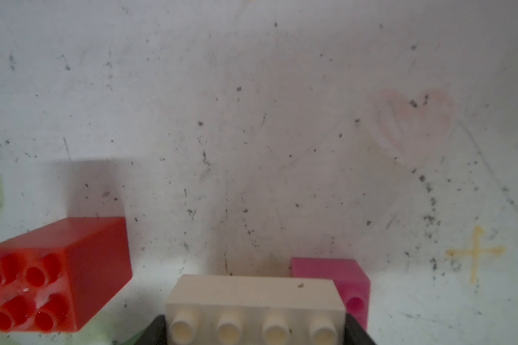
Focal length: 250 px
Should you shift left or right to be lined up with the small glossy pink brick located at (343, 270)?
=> right
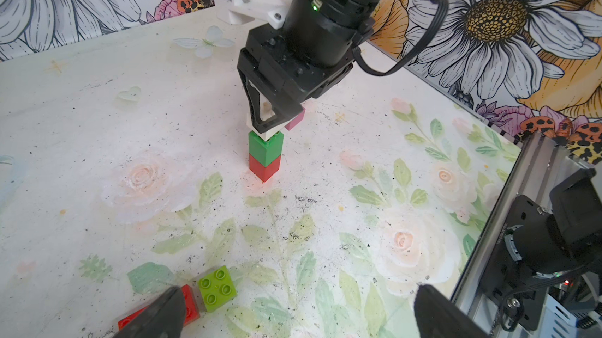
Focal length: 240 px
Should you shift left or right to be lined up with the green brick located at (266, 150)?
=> left
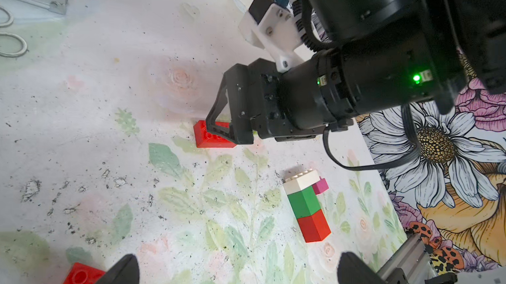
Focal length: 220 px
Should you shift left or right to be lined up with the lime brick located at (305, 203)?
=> right
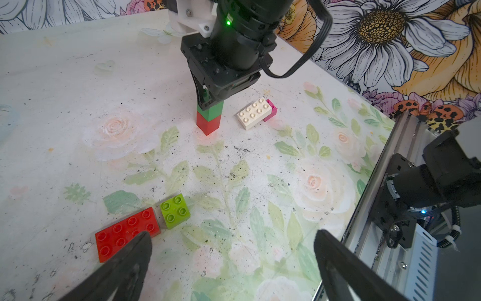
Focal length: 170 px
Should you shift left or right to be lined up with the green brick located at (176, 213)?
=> left
